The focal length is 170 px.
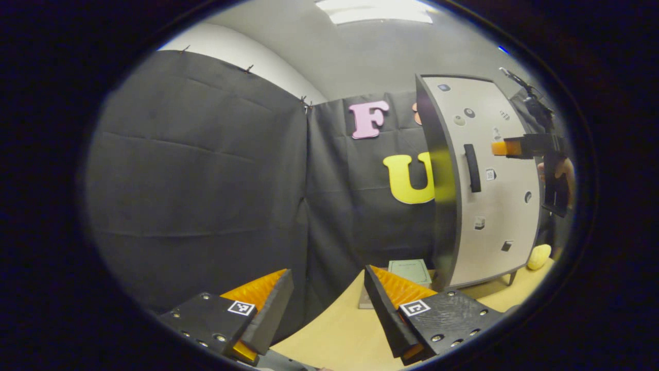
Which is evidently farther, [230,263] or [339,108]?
[339,108]

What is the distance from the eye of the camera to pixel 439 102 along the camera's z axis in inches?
15.44

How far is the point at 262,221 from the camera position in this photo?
75.6 centimetres

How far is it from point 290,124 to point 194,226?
0.911 m

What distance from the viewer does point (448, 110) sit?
376 millimetres

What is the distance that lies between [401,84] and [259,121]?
2425mm

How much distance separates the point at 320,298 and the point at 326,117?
1.591m

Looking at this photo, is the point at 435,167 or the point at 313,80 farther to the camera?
the point at 313,80

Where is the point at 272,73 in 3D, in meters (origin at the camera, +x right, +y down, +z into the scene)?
(-0.608, -1.403, 1.302)

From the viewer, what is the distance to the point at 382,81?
198.9 centimetres

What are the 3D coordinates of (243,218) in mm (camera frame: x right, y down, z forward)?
(-386, 159, 662)

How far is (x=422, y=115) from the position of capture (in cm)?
62.2

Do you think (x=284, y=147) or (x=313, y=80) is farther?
(x=313, y=80)

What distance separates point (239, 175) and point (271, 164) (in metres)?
0.224

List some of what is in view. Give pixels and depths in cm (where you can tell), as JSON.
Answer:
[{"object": "black cloth wall", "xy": [206, 180], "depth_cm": 52.6}, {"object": "wooden table", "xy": [340, 335]}, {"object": "cabinet door", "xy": [489, 180]}, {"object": "pale green coaster", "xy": [410, 270], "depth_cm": 60.4}]

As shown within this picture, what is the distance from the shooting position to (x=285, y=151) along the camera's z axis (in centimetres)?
97.2

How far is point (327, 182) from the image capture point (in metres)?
1.073

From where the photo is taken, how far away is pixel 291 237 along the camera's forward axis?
906 mm
